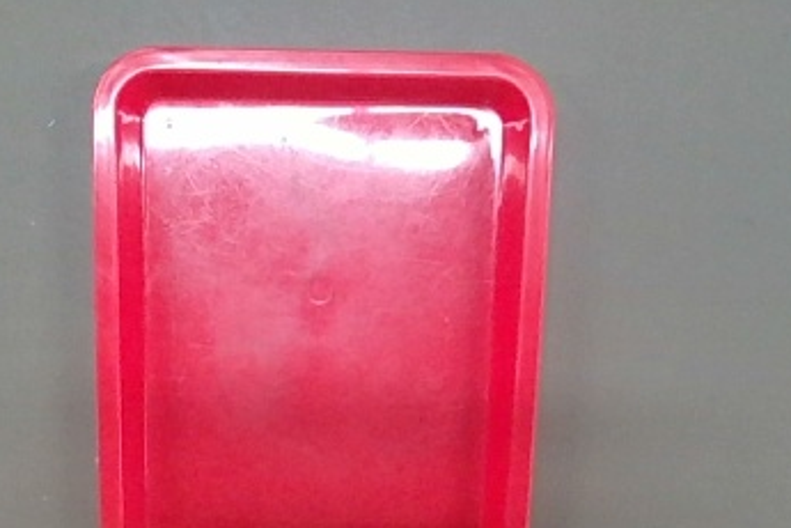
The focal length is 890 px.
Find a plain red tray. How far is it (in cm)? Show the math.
Pixel: (322, 223)
Edges: (99, 325), (539, 331)
Size in pixels = √((539 - 99)² + (331 - 325)²) = 440 px
Physical size ≈ 26.2 cm
Depth = focal length · physical size / size in pixels = 890 · 26.2 / 440 = 53.0 cm
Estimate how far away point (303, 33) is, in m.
0.525
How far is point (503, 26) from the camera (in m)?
0.522
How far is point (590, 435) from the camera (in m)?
0.565
